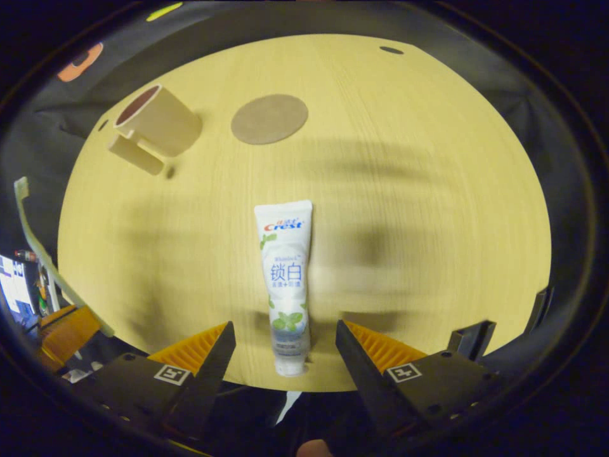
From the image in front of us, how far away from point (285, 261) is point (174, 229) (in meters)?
0.141

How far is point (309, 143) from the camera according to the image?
0.195m

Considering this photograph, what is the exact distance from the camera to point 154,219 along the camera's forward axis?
0.202 metres

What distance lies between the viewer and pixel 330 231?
0.178m

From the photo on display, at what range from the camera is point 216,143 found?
0.209m

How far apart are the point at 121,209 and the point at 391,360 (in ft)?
1.212

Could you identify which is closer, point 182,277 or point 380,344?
point 380,344

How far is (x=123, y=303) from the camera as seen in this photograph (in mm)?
191

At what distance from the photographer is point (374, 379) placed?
0.065 meters

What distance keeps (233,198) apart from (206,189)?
0.123 ft

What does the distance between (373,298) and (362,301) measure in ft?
0.033

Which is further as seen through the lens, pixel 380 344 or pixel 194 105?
pixel 194 105

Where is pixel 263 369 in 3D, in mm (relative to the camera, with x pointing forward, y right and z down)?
(160, -38, 166)

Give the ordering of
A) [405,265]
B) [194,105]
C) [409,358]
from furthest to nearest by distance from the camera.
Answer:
[194,105] > [405,265] > [409,358]

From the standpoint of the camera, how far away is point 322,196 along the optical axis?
184mm

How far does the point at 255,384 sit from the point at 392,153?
0.318m

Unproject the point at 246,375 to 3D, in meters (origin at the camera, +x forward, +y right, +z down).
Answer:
(0.160, -0.059, 0.181)

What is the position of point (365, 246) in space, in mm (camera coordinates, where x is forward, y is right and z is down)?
(172, 54, 18)

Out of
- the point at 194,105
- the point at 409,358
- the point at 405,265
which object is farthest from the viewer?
the point at 194,105

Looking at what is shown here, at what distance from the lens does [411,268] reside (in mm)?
164

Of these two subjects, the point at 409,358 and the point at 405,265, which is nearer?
the point at 409,358

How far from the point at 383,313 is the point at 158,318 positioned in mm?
255

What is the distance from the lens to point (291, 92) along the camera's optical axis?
211 millimetres
